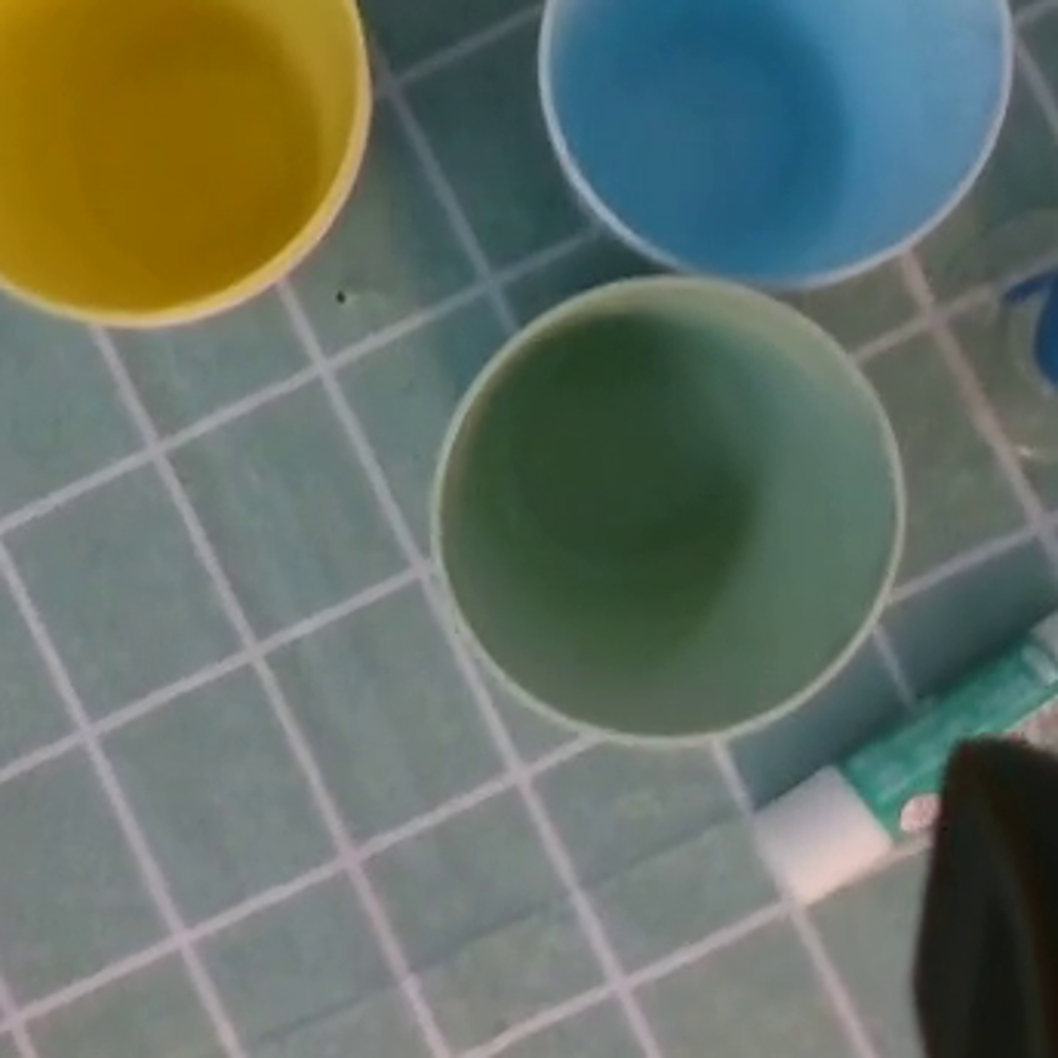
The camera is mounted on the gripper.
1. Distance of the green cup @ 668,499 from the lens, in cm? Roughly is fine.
37 centimetres
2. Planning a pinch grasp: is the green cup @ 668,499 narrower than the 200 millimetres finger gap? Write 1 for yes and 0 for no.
1
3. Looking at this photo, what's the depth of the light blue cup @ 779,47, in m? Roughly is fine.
0.37 metres
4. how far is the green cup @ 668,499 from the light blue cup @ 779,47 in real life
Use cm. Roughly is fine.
9 centimetres
